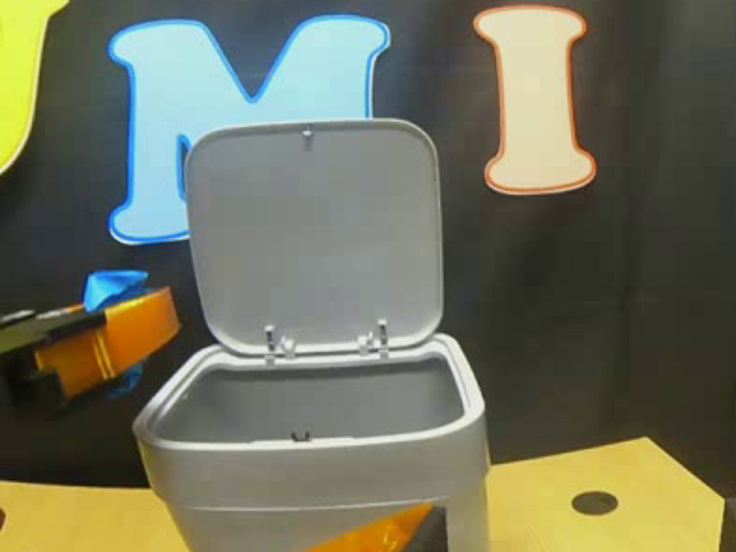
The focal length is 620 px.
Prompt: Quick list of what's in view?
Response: An open grey bin, orange gripper fingers, something blue by the left finger, a yellow tabletop and big coloured letters on a black backdrop.

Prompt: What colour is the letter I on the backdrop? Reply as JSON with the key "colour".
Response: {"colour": "cream with an orange outline"}

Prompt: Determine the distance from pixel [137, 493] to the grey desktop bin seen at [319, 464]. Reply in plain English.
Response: Looks like 53.5 cm.

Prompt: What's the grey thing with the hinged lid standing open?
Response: A bin

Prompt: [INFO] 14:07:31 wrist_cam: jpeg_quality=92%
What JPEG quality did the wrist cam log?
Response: The wrist cam logged a JPEG quality of 92%.

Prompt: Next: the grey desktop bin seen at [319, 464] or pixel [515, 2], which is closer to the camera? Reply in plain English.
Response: The grey desktop bin seen at [319, 464] is the nearer one.

